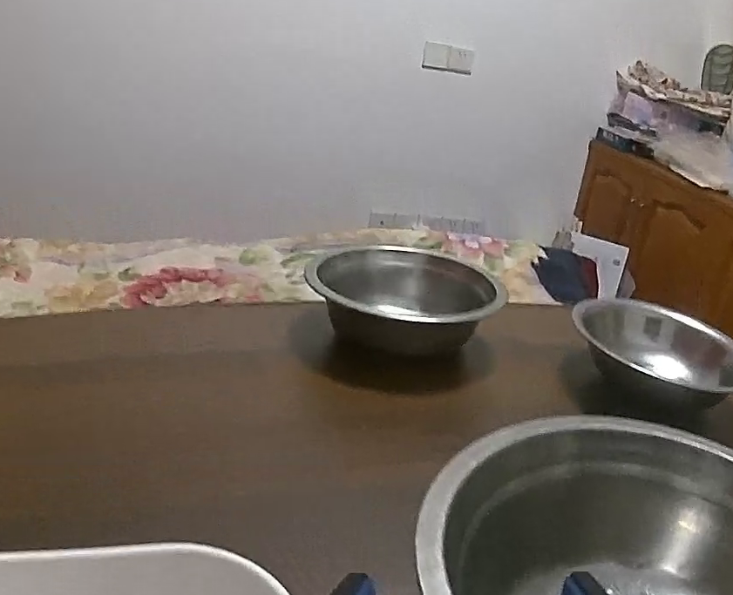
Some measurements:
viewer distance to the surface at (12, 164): 5.9 feet
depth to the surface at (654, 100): 6.3 feet
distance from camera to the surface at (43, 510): 0.8 feet
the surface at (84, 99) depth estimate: 5.9 feet
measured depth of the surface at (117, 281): 3.8 feet
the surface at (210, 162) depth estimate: 6.5 feet
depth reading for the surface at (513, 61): 6.7 feet
